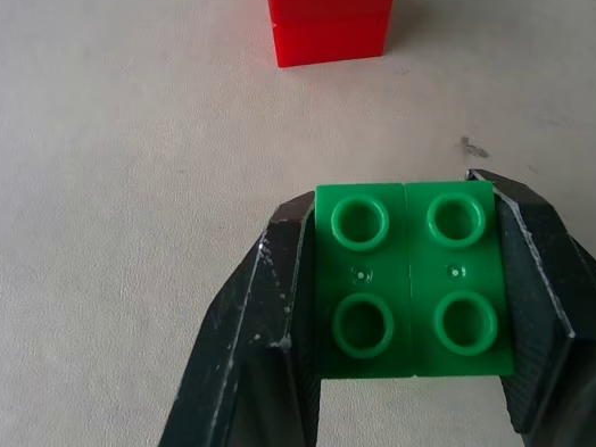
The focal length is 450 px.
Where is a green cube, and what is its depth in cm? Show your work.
Position in the image: (362, 264)
Edge pixels: (357, 185), (365, 376)
Size in the image = √((365 - 357)² + (376 - 185)²) = 191 px
True size ≈ 3.3 cm
Distance = focal length · true size / size in the image = 450 · 3.3 / 191 = 7.8 cm
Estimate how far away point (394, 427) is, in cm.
8.5
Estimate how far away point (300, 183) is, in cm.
12.0
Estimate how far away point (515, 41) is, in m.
0.140
